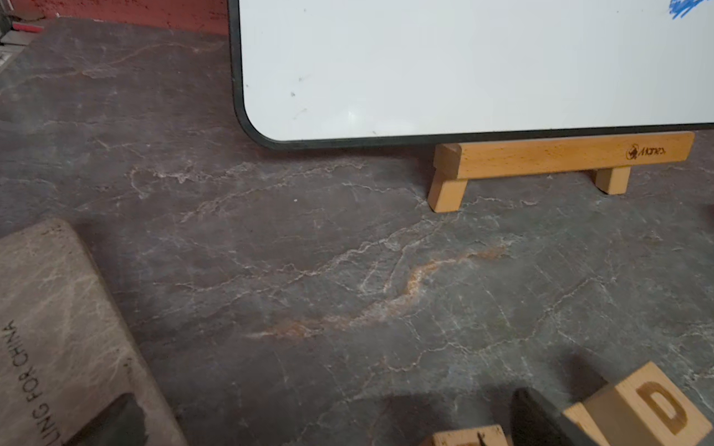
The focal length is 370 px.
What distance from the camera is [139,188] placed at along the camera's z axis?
23.0cm

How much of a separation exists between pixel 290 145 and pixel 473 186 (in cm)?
15.8

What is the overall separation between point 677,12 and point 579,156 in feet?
0.383

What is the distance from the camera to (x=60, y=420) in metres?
0.122

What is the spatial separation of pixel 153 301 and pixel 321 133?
0.123 metres

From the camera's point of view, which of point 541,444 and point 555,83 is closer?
point 541,444

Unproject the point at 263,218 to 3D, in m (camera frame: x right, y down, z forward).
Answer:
(-0.061, -0.004, 0.236)

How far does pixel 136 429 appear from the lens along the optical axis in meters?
0.092

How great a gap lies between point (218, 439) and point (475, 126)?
8.41 inches

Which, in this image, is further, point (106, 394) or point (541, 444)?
point (106, 394)

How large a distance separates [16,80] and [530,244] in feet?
1.333

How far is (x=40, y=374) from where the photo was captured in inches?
5.05

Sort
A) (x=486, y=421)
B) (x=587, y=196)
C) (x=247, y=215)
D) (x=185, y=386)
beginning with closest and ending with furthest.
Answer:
(x=185, y=386), (x=486, y=421), (x=247, y=215), (x=587, y=196)

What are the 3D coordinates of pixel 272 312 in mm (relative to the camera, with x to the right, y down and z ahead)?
(-46, 44, 200)

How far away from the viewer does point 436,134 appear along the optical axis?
0.235 metres

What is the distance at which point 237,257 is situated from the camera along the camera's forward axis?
215mm

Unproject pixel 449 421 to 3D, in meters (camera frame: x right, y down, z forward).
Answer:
(0.043, 0.087, 0.188)

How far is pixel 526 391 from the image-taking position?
0.098 metres

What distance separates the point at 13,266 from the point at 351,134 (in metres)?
0.170

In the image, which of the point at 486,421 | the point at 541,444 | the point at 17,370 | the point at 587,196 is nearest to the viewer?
the point at 541,444

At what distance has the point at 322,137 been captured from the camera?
0.209 metres

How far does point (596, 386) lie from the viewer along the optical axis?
8.53 inches

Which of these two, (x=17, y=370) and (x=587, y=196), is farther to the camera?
(x=587, y=196)
